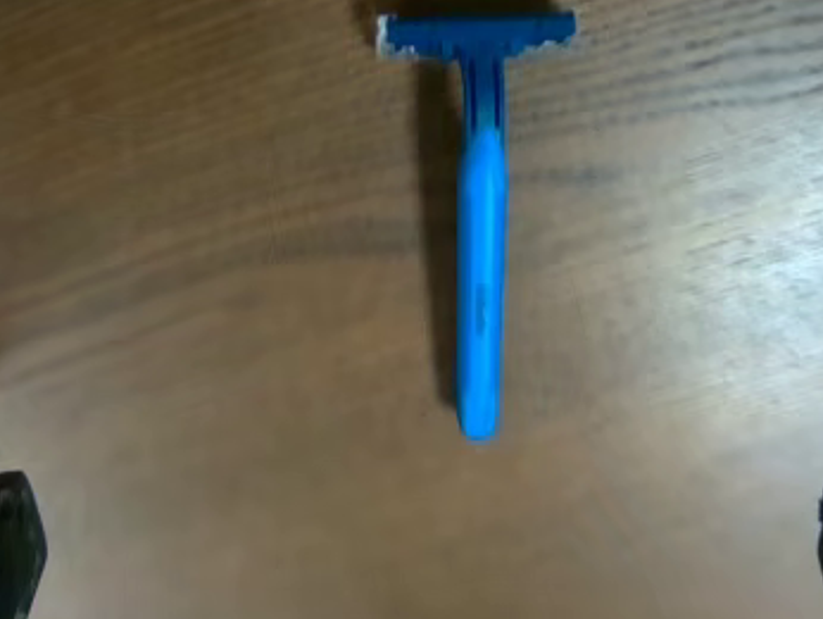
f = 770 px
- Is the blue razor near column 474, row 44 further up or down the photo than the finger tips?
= up
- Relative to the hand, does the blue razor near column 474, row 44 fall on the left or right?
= right
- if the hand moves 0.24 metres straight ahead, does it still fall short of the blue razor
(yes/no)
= no
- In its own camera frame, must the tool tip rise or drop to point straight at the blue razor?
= up
